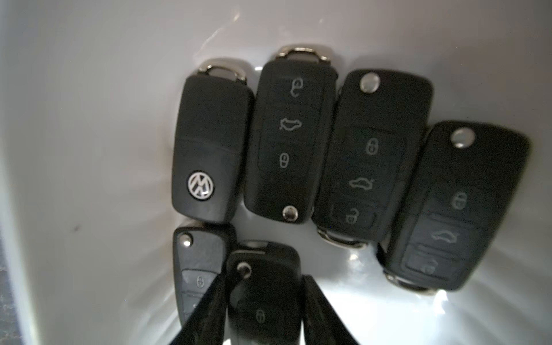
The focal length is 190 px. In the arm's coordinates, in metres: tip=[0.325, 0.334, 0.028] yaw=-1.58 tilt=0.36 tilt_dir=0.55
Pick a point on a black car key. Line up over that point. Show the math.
Black car key: pixel (262, 298)
Where the gripper would land: (266, 282)
Error right in the image ≈ 0.001 m
Error up in the image ≈ 0.001 m
Image right, in the arm's axes = (cos(yaw), sin(yaw)) = (cos(-1.58), sin(-1.58)) = (-0.009, -1.000)
Image up, in the arm's axes = (-sin(yaw), cos(yaw)) = (1.000, -0.009)
Move = error right · image right + error up · image up = 0.001 · (-0.009, -1.000) + 0.001 · (1.000, -0.009) = (0.001, -0.001) m
New position = tip + move = (0.325, 0.334) + (0.001, -0.001) = (0.326, 0.333) m
Distance to move = √(0.001² + (-0.001)²) = 0.001 m
Lined up before moving (within 0.02 m)? 0.001 < 0.02, so yes
